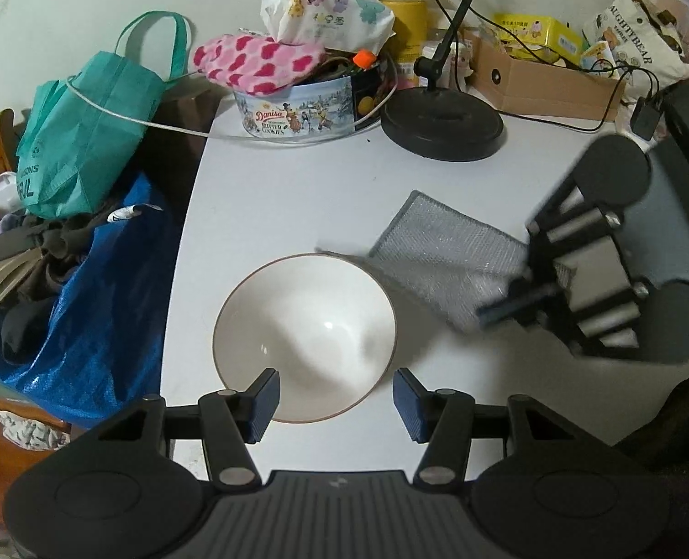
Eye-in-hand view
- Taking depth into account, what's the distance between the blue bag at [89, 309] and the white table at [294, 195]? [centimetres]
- About 27.7 centimetres
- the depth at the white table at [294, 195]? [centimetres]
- About 36.6 centimetres
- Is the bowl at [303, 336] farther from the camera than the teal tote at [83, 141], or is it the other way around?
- The teal tote
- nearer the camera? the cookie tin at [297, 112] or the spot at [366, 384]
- The spot at [366, 384]
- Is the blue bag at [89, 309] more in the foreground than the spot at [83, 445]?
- Nope
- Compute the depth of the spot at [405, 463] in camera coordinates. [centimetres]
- About 20.8 centimetres
